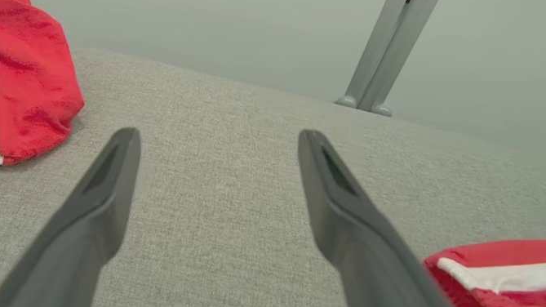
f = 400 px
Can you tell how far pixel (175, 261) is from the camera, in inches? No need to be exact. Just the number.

9

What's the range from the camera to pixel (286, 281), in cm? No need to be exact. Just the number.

24

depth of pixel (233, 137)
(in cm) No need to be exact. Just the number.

33

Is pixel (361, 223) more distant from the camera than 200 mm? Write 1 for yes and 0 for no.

0

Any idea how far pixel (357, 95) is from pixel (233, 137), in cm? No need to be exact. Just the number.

48

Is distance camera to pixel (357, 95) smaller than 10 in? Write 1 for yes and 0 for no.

0

